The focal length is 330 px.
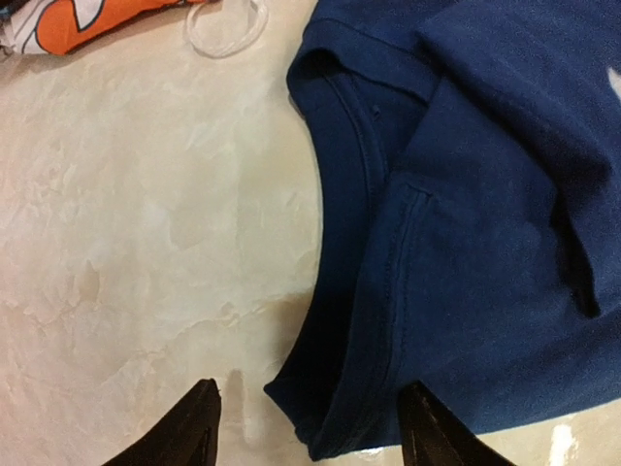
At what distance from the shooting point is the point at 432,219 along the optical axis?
4.50 inches

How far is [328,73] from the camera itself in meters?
0.134

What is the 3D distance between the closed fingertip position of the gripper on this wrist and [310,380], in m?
0.028

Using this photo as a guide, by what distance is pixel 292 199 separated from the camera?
134 millimetres

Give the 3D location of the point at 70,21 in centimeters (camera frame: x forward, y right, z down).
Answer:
(13.7, -14.4, -12.5)

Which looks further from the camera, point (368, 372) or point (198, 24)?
point (198, 24)

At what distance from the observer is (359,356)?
100 mm

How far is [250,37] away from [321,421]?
17.7 centimetres

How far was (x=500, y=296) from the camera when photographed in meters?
0.105

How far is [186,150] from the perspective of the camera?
0.143 m

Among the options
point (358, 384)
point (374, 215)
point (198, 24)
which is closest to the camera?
point (358, 384)

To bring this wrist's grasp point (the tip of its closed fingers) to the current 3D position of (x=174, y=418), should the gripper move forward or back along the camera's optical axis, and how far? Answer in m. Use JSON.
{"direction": "back", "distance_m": 0.025}

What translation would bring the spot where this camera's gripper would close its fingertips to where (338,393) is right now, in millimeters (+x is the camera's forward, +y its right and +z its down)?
(5, 9, 1)

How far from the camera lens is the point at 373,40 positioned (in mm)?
132

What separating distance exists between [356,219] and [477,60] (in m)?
0.085

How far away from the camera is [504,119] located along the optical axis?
114 millimetres

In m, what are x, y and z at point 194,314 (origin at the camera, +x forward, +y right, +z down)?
(0.132, -0.048, 0.037)

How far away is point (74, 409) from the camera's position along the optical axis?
132 millimetres

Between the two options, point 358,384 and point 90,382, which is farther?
point 90,382

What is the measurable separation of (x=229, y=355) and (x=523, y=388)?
4.71 inches

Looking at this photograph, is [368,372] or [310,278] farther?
[310,278]

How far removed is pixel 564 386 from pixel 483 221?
3.09 inches

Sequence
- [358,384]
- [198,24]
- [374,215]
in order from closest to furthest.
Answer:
[358,384] → [374,215] → [198,24]

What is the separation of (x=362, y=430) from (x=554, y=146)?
127 mm

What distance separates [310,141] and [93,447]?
19.7cm

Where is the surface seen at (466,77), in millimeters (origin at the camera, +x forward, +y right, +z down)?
(116, 65, -62)

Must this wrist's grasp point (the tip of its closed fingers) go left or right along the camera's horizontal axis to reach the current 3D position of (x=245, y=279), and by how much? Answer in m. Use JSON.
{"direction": "left", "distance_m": 0.025}
